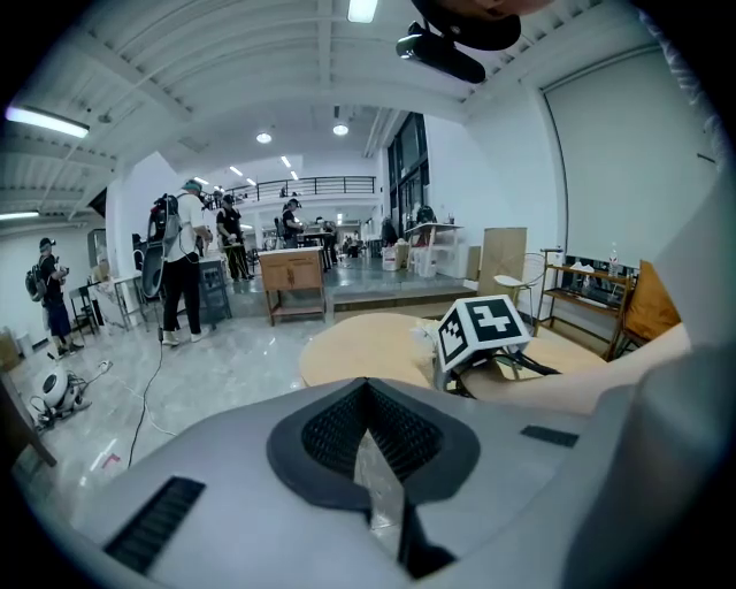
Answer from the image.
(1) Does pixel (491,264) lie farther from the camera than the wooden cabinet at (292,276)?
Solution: yes
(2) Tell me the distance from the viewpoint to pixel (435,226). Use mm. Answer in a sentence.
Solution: Pixel (435,226) appears at a camera distance of 2111 mm.
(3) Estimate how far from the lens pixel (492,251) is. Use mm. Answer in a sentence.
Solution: The depth of pixel (492,251) is 1836 mm.
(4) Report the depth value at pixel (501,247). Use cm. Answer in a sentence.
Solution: In this image, the depth of pixel (501,247) is roughly 170 cm.
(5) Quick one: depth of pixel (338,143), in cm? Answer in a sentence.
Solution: From where the picture was taken, pixel (338,143) is about 504 cm away.
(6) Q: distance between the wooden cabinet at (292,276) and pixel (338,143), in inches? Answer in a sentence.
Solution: Measured in 3D, the distance from the wooden cabinet at (292,276) to pixel (338,143) is 248 in.
